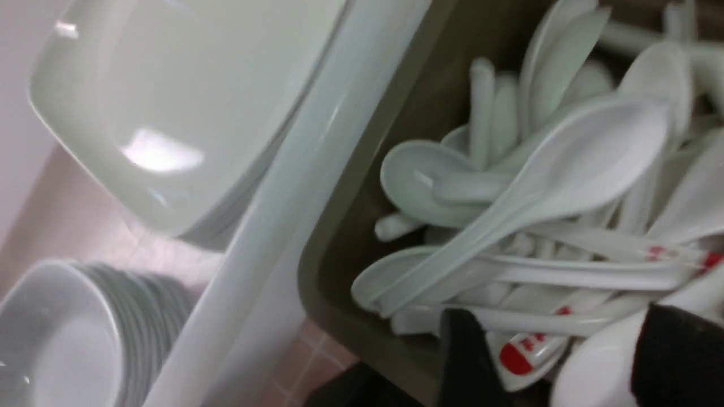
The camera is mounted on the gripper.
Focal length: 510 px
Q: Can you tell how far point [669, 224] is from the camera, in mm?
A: 203 mm.
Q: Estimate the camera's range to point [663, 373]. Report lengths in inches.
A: 3.8 in.
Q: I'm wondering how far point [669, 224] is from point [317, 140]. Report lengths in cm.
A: 15.2 cm.
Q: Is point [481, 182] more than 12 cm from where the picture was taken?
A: Yes.
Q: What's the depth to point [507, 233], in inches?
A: 9.1 in.
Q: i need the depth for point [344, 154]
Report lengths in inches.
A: 9.9 in.
